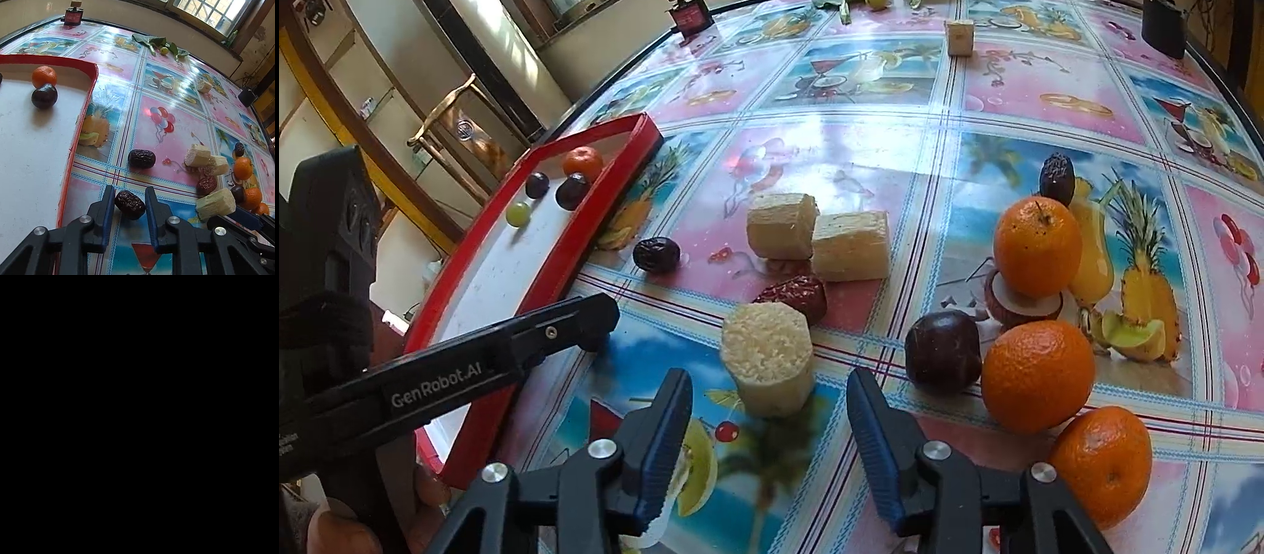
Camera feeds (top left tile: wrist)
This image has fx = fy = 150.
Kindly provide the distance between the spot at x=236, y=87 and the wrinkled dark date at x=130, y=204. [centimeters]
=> 63.5 cm
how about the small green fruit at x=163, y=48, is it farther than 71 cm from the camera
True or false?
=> False
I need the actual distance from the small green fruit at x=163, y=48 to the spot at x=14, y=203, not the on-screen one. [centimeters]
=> 45.1 cm
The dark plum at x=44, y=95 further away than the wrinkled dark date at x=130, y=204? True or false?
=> True
